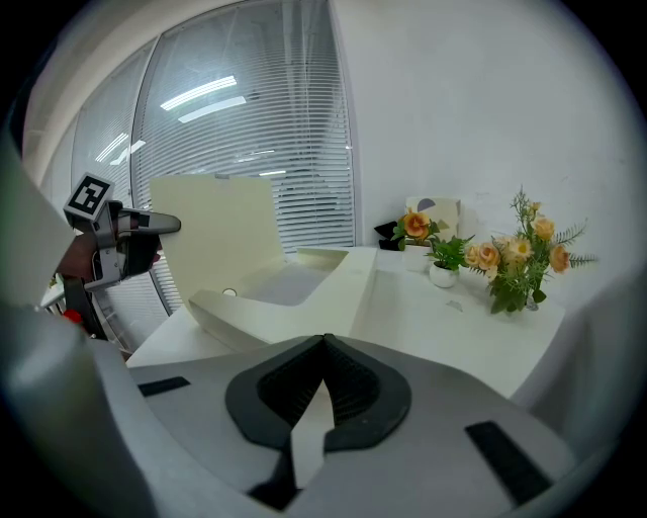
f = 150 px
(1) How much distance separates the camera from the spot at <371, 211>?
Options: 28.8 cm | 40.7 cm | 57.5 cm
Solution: 57.5 cm
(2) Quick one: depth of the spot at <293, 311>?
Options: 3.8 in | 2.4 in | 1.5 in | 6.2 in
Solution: 6.2 in
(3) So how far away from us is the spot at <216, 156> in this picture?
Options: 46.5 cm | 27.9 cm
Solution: 46.5 cm
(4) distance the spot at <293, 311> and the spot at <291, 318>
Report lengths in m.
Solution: 0.009 m
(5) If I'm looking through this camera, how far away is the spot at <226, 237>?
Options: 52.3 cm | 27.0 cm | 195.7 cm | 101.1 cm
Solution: 27.0 cm
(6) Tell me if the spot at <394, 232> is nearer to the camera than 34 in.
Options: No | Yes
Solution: Yes
